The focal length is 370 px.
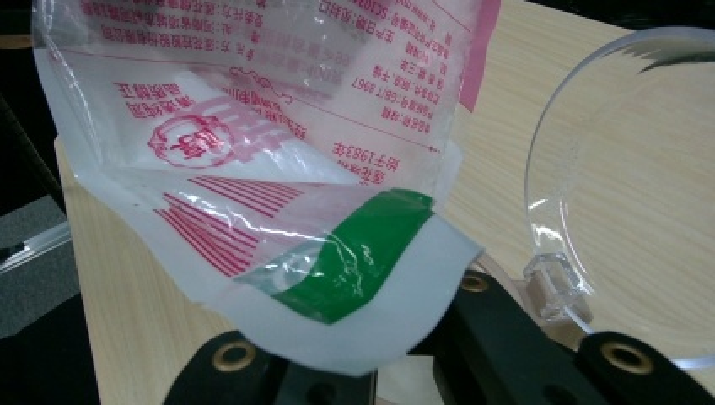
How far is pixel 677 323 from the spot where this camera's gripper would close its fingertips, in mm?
207

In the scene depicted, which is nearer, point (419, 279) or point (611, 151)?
point (419, 279)

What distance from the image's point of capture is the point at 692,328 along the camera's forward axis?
0.20 m

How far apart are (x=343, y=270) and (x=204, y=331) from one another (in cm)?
20.8

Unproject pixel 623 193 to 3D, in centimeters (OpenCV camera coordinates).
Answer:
(19.8, -0.7, 27.0)

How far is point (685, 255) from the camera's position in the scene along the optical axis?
23.2cm

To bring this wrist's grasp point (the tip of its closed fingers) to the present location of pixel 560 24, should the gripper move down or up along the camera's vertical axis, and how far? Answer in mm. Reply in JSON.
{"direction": "up", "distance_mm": 225}

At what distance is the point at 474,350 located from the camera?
2.35 inches

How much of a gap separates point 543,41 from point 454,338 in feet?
1.52

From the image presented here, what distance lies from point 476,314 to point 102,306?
0.959ft

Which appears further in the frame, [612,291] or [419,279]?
[612,291]

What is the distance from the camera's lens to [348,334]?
63 mm

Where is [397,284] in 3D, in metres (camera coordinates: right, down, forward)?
(0.008, 0.016, 0.073)

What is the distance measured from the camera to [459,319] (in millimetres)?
66

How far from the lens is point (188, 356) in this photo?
0.23 m

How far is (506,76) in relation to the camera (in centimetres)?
38.7

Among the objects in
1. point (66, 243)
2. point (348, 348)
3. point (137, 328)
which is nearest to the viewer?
point (348, 348)

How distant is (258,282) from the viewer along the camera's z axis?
2.81 inches

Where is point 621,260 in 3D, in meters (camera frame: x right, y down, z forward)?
(0.171, 0.038, 0.236)

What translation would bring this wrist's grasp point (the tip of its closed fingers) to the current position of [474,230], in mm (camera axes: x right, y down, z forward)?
(77, 14, 153)

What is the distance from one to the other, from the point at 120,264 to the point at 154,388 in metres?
0.11

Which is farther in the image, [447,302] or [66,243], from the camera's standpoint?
[66,243]

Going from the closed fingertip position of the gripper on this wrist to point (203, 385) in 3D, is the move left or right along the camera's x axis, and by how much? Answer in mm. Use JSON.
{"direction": "left", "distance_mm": 31}

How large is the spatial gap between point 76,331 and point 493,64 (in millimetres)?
519

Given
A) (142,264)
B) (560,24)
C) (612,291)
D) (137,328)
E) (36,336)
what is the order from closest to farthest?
(612,291) → (137,328) → (142,264) → (36,336) → (560,24)

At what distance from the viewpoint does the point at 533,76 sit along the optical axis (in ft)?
1.25

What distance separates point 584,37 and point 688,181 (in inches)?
9.08
